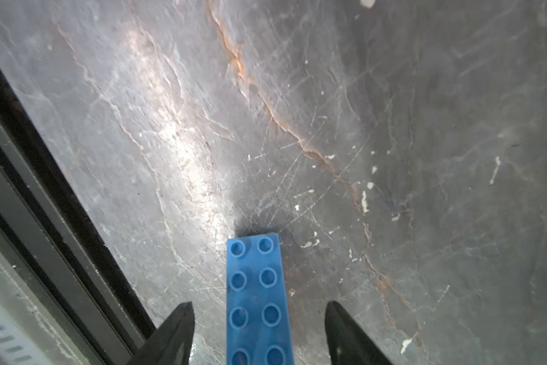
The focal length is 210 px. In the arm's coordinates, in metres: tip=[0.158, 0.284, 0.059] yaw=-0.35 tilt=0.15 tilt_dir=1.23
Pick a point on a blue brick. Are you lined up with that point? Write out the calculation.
Blue brick: at (256, 298)
Where the gripper would land: (259, 288)
Error right in the image ~ -0.002 m
Error up in the image ~ -0.004 m
Image right, in the arm's axes = (cos(yaw), sin(yaw)) = (cos(-0.35), sin(-0.35)) = (0.939, -0.343)
Image up, in the arm's axes = (-sin(yaw), cos(yaw)) = (0.343, 0.939)
Move = error right * image right + error up * image up = -0.002 * (0.939, -0.343) + (-0.004) * (0.343, 0.939) = (-0.003, -0.003) m
Goal = tip + move = (0.158, 0.284) + (-0.003, -0.003) = (0.155, 0.281) m
Distance to move = sqrt((-0.003)**2 + (-0.003)**2) = 0.004 m
Lined up (within 0.02 m)? 0.004 < 0.02, so yes
